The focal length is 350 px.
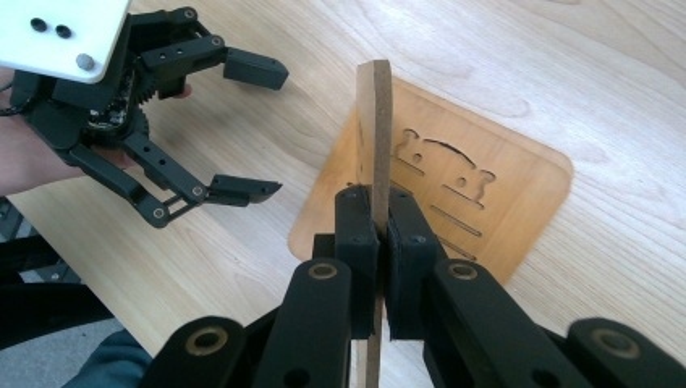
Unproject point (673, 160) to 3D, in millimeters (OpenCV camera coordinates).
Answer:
(180, -18, 190)

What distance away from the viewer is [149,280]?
1.057ft

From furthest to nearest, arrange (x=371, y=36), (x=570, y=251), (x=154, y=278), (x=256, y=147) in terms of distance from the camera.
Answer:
(x=154, y=278)
(x=256, y=147)
(x=371, y=36)
(x=570, y=251)

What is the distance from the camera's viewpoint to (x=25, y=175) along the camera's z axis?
0.179 metres

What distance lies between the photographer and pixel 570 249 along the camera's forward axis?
208mm

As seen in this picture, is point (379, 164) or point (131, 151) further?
point (131, 151)

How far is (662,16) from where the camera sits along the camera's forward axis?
18.8 centimetres

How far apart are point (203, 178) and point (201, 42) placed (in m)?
0.118

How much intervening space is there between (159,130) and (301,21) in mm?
156

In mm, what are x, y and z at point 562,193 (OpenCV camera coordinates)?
(127, 0, 201)

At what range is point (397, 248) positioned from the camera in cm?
7.7

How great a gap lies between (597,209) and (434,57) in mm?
134

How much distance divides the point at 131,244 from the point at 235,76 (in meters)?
0.200

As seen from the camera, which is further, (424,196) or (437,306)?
(424,196)

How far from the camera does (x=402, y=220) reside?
0.086 meters

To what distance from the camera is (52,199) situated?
0.361 m

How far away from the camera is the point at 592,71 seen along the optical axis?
0.654ft

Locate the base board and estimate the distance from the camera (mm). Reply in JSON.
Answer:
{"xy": [502, 186], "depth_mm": 211}
